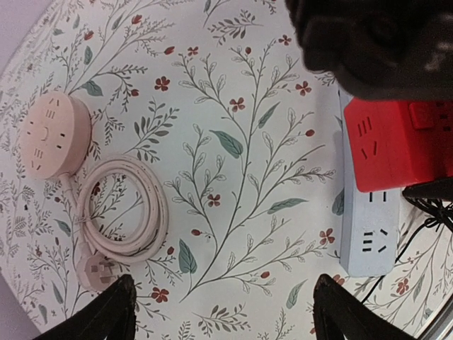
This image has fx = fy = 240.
Operator: Reading the objects left to right like words in a sentence, does the red plastic cube socket at [401, 139] come after or before the pink round socket at [55, 134]?
Robot: after
Operator: At a constant speed, which of the red plastic cube socket at [401, 139] or the pink round socket at [55, 134] would the camera reach later if heading straight for it?
Robot: the pink round socket
Operator: Would the red plastic cube socket at [401, 139] sit on the left once the photo is rotated through 180 degrees?
Robot: yes
Operator: If the pink round socket at [55, 134] were removed, would the number of items to the right of the gripper, from the camera's view, go down?
Robot: no
